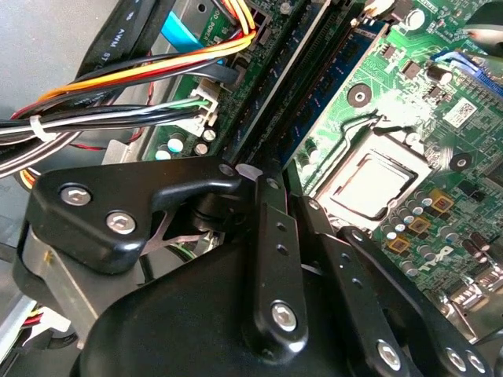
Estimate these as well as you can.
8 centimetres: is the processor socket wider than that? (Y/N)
N.
